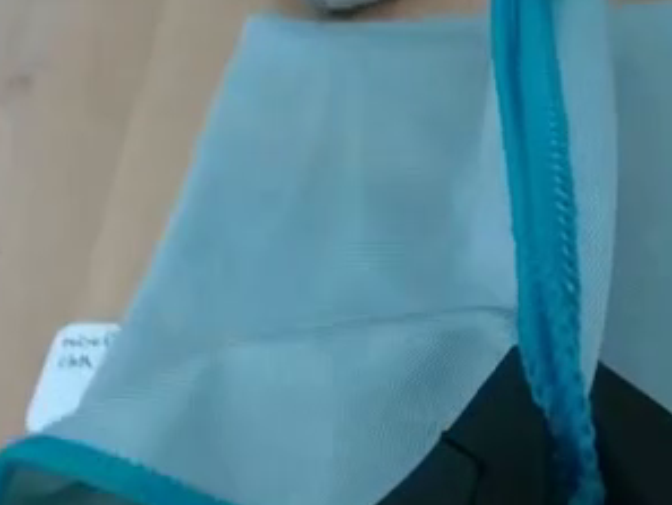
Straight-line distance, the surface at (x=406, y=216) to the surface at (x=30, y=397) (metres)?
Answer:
Just about 0.130 m.
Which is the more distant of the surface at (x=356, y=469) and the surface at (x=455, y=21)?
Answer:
The surface at (x=455, y=21) is deeper.
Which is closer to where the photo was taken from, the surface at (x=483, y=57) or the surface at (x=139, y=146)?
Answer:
The surface at (x=483, y=57) sits closer.
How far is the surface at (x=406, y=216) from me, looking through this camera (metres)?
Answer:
That's 0.221 m.
